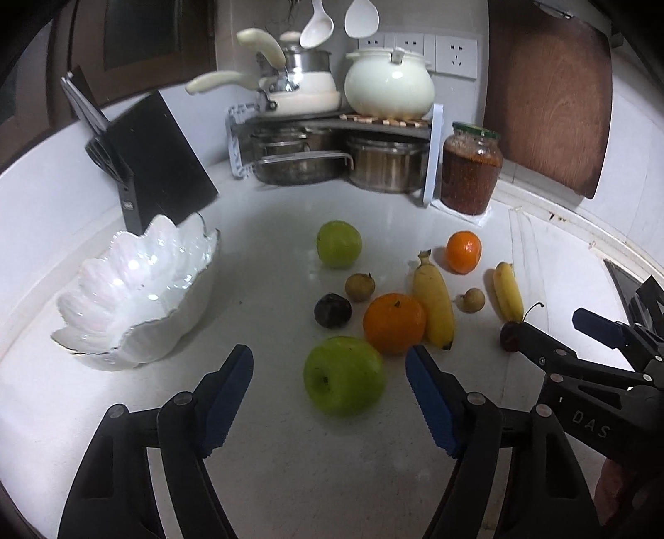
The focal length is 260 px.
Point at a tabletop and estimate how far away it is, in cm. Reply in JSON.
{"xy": [291, 477], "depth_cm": 12.2}
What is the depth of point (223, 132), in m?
0.465
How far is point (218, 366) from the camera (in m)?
0.183
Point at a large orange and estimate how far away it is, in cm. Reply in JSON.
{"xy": [394, 324], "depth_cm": 17.3}
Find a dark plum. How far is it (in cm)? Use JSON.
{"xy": [333, 310], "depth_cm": 20.2}
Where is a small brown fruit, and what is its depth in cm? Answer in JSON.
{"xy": [360, 286], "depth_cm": 22.2}
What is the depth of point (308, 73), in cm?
33.7
